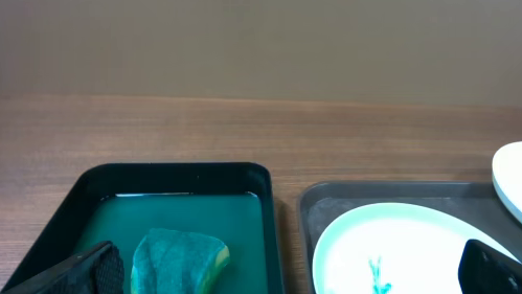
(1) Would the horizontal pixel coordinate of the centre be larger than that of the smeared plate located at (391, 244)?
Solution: No
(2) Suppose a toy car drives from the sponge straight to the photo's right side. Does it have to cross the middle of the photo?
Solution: Yes
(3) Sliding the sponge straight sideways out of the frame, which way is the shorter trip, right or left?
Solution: Left
